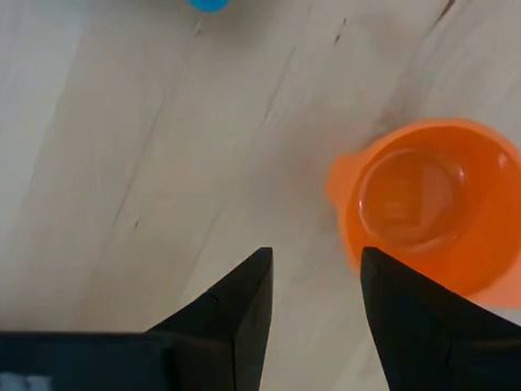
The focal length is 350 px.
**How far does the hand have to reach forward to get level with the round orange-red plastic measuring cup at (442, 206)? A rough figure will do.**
Around 5 cm to go.

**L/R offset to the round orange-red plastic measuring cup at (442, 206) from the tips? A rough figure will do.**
Roughly 6 cm to the right.

